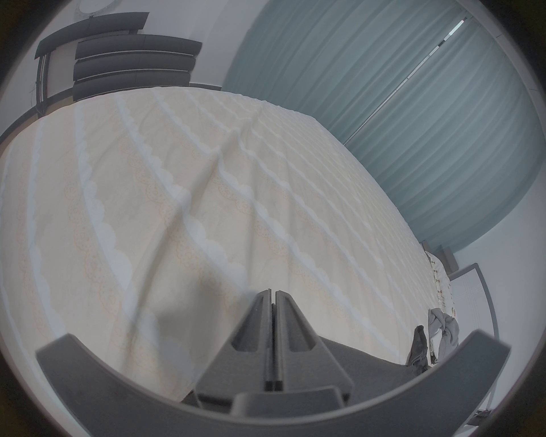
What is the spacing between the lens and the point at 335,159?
1.718 feet

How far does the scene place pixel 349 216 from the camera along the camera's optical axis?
307 mm

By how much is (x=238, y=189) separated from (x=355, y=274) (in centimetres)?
21.8

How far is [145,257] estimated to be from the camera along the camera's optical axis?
89 millimetres

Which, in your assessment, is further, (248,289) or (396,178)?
(396,178)

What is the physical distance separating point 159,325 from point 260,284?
3.50 inches

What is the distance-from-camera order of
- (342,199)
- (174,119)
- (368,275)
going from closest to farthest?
(174,119), (368,275), (342,199)

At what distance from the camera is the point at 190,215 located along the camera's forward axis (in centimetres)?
12.7

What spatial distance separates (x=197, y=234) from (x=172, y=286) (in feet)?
0.161

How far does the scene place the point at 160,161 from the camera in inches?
5.47

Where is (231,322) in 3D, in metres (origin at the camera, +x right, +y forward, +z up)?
(-0.031, 0.098, -0.080)

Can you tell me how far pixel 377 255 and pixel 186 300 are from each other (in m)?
0.361

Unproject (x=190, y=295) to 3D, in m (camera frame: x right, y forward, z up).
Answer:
(-0.061, 0.094, -0.057)

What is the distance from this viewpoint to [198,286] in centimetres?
10.1

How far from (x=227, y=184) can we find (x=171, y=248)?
9.9 centimetres

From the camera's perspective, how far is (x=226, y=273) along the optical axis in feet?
0.389

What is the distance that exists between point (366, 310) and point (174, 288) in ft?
0.832

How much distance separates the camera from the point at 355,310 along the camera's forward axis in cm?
17.1

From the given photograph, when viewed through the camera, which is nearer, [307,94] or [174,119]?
[174,119]

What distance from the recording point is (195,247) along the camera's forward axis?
115 millimetres

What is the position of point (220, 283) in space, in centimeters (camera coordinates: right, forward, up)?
(-4.1, 11.1, -5.3)

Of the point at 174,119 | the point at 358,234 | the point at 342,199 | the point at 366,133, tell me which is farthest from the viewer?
the point at 366,133

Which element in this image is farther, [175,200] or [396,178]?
[396,178]
